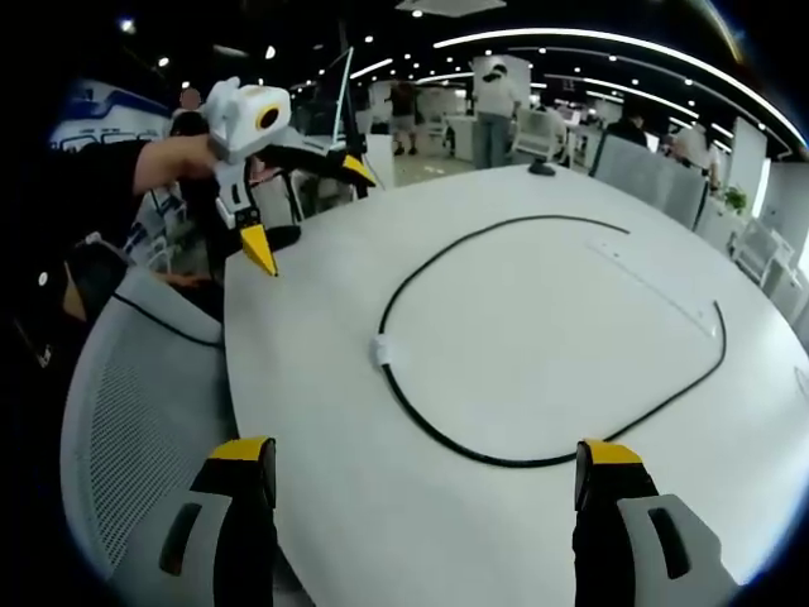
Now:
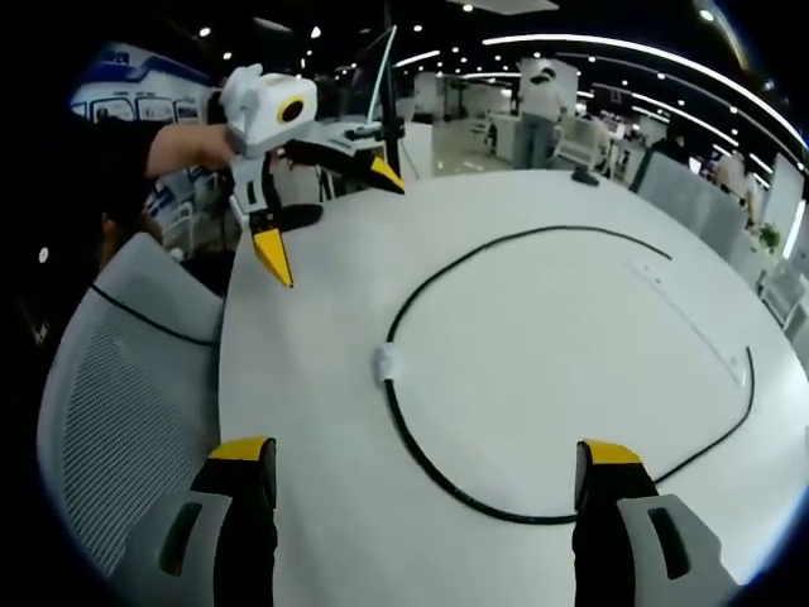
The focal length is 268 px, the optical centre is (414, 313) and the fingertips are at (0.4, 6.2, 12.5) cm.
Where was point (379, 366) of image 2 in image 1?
[376, 354]
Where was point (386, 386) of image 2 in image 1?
[384, 370]
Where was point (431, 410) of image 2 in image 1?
[426, 385]
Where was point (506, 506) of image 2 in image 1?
[503, 454]
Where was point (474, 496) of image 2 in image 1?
[475, 450]
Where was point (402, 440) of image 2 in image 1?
[406, 414]
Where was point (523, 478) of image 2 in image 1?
[514, 430]
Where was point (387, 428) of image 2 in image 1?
[390, 405]
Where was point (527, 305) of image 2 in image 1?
[499, 288]
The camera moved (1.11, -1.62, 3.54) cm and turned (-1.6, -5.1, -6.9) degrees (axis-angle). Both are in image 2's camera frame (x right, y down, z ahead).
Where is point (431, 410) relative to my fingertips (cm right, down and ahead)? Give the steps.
Same point in image 1: (426, 385)
Lens distortion: too large to triangulate
Depth by eye ≈ 19.8 cm
Right of the camera ≈ 1.3 cm
Down from the camera ≈ 7.6 cm
Offset = (right, down, depth) - fingertips = (1.3, 7.6, 19.8) - (0.4, 6.2, 12.5) = (0.9, 1.4, 7.3) cm
Between the fingers? no
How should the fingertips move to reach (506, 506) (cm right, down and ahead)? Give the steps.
Same point in image 1: (503, 454)
Lens distortion: too large to triangulate
Depth by eye ≈ 13.9 cm
Right of the camera ≈ 6.2 cm
Down from the camera ≈ 13.1 cm
Offset = (right, down, depth) - fingertips = (6.2, 13.1, 13.9) - (0.4, 6.2, 12.5) = (5.8, 6.9, 1.4) cm
Between the fingers? no
